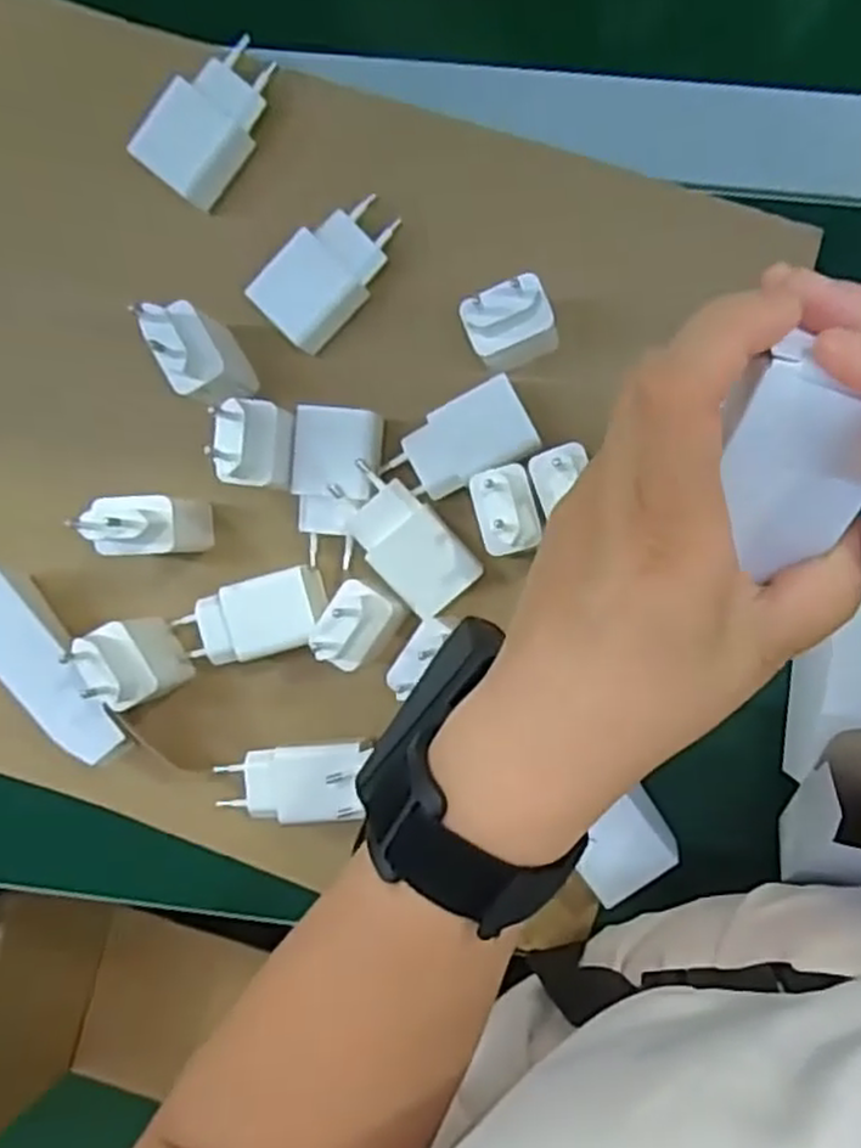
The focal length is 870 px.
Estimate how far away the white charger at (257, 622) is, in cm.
44.5
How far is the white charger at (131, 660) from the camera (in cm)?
42.5
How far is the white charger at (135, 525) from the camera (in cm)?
42.1
